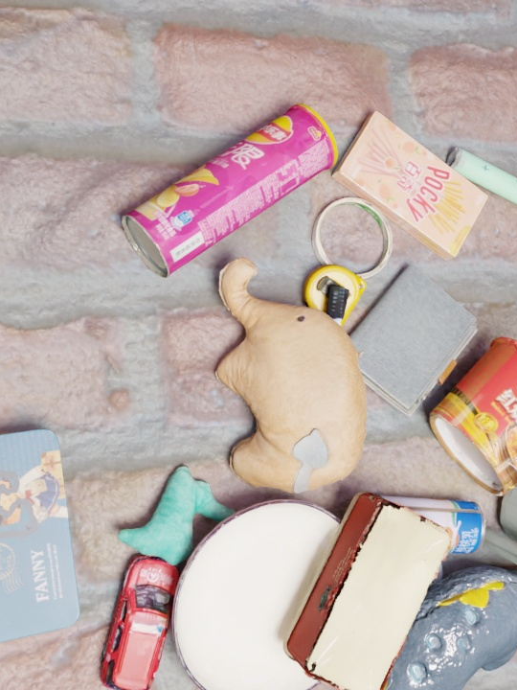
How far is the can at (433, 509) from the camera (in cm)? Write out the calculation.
Edges: (380, 497), (478, 504)
Physical size parallel to the image plane ≈ 9.7 cm
Apparent size = √((478 - 380)² + (504 - 497)²) = 98 px
Focal length ≈ 880 px
Distance = focal length × physical size / apparent size = 880 × 9.7 / 98 = 87.1 cm
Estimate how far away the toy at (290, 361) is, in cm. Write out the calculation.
Edges: (252, 262), (252, 486)
Physical size parallel to the image plane ≈ 21.1 cm
Apparent size = 486 - 262 = 224 px
Distance = focal length × physical size / apparent size = 880 × 21.1 / 224 = 82.9 cm
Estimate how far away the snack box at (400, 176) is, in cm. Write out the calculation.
Edges: (352, 142), (471, 229)
Physical size parallel to the image plane ≈ 15.7 cm
Apparent size = √((471 - 352)² + (229 - 142)²) = 147 px
Distance = focal length × physical size / apparent size = 880 × 15.7 / 147 = 94.0 cm
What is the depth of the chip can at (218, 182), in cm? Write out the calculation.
Edges: (136, 251), (325, 125)
Physical size parallel to the image plane ≈ 21.8 cm
Apparent size = √((325 - 136)² + (251 - 125)²) = 227 px
Distance = focal length × physical size / apparent size = 880 × 21.8 / 227 = 84.5 cm
